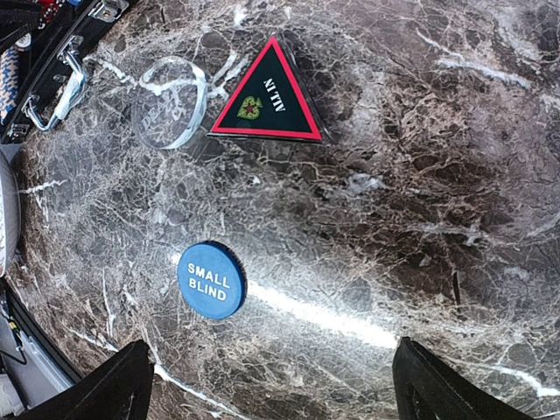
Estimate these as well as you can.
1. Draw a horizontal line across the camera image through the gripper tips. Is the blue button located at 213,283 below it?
Nope.
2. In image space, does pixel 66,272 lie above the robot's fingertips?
Yep.
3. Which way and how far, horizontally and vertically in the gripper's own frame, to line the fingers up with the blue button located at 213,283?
Go 3.6 cm left and 2.6 cm down.
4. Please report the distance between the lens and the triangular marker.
I'd say 13.9 cm.
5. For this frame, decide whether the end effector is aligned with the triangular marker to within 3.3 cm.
nope
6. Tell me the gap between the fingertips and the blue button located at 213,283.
The gap is 8.7 cm.
